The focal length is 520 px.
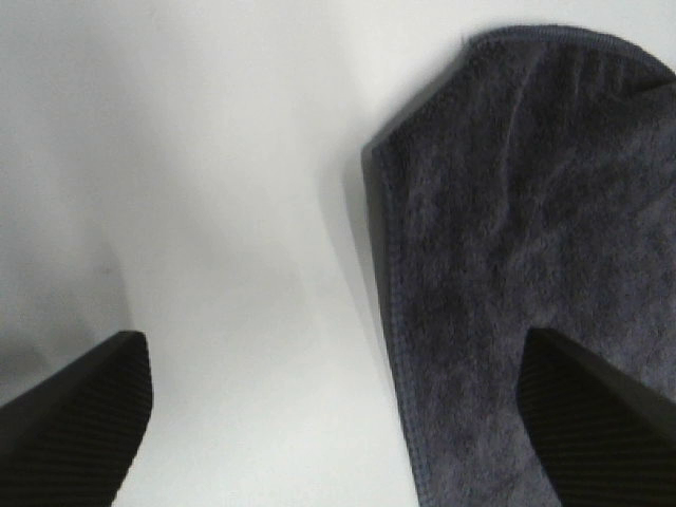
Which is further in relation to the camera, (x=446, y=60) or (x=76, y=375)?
(x=446, y=60)

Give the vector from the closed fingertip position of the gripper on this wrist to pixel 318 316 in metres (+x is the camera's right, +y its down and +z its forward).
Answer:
(-0.005, -0.005, 0.040)

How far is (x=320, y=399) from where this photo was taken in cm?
16.2

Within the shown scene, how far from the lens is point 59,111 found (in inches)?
4.91

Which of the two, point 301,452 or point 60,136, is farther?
point 301,452

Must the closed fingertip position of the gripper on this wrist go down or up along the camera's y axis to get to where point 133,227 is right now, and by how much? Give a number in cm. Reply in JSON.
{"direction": "up", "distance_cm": 3.2}

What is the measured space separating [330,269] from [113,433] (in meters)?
0.078

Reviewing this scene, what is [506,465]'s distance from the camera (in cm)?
20.5

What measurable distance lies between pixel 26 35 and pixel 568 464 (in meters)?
0.148

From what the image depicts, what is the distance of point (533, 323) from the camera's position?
20.6 cm

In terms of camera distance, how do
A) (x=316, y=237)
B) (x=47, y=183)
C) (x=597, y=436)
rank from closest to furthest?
(x=597, y=436) → (x=47, y=183) → (x=316, y=237)

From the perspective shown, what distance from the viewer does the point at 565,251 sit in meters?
0.211

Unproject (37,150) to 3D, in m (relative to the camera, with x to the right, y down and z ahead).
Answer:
(-0.070, -0.019, 0.123)

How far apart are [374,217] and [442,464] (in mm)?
94

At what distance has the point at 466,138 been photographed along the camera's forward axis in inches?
7.24

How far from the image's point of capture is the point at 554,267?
0.684ft

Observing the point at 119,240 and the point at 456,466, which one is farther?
the point at 456,466

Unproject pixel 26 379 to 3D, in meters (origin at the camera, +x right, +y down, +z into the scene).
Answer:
(-0.073, 0.035, 0.125)

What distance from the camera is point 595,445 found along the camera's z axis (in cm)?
9.3

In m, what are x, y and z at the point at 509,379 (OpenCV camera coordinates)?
(0.067, 0.057, 0.202)

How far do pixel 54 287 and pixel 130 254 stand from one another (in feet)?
0.061

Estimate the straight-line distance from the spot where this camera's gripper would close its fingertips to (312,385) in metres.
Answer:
0.044

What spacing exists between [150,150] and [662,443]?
0.123 m

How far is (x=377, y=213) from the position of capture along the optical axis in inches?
6.67

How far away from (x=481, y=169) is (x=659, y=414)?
0.118 meters

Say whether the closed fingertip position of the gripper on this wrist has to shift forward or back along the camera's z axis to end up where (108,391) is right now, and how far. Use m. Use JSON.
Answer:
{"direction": "back", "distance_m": 0.022}

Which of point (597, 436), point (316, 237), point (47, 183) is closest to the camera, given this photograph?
point (597, 436)
